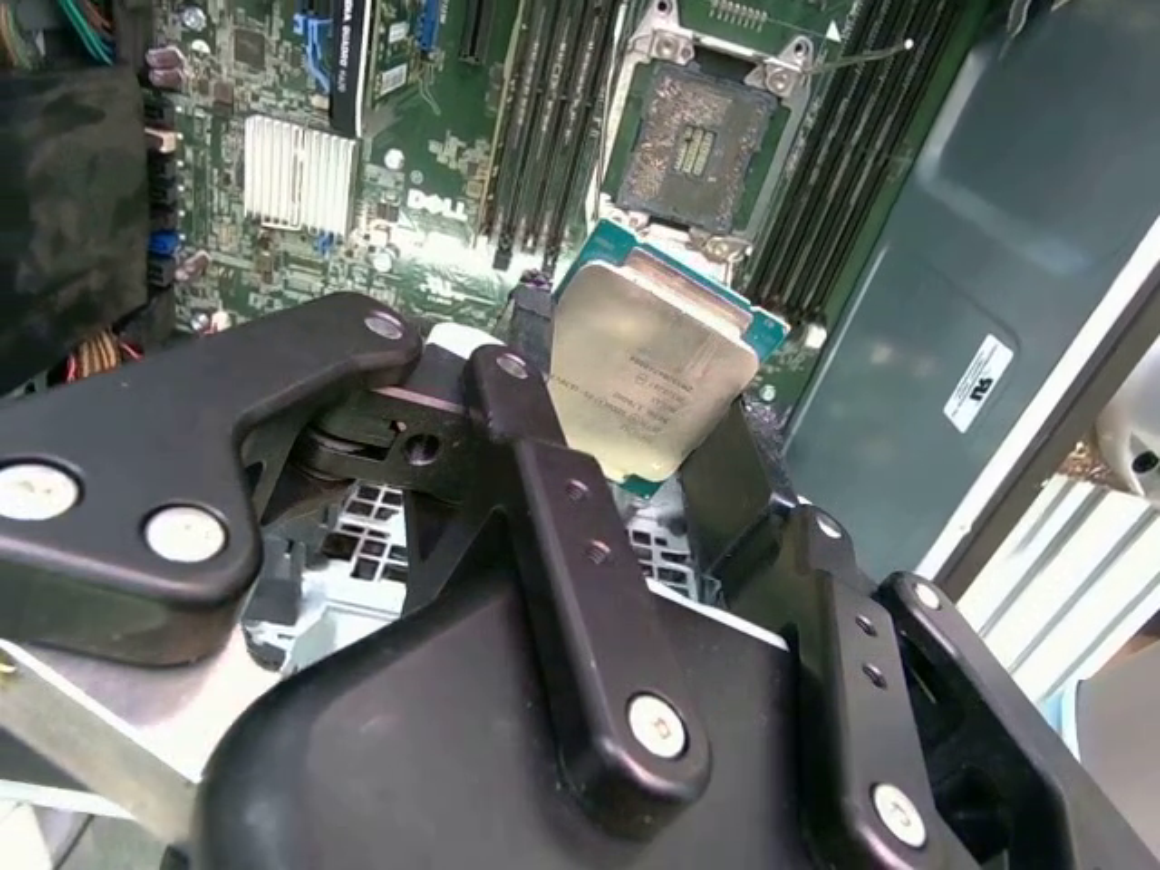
Question: Verify: width of the empty cpu socket > 0.12 m? (Y/N)
Answer: N

